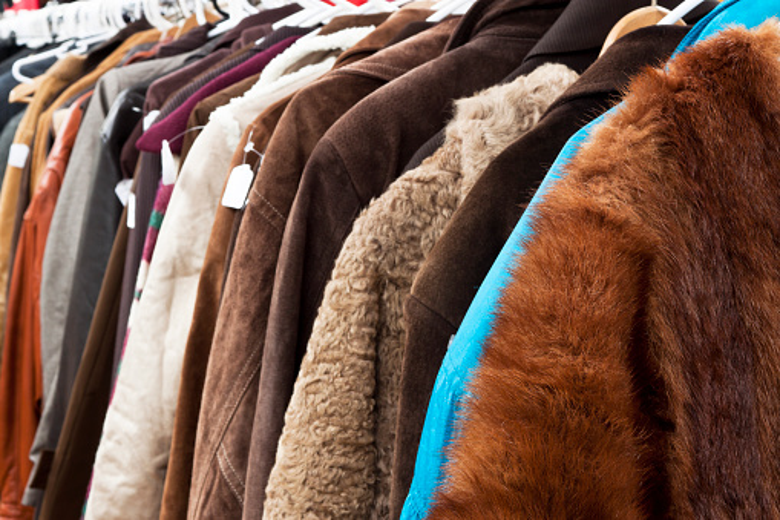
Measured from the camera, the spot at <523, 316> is 130.3 centimeters away.
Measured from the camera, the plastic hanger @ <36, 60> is 352.8 centimeters away.
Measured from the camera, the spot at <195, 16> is 330.3 centimeters away.
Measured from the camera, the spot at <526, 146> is 156.8 centimeters away.
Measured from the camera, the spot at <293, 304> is 184.5 centimeters away.
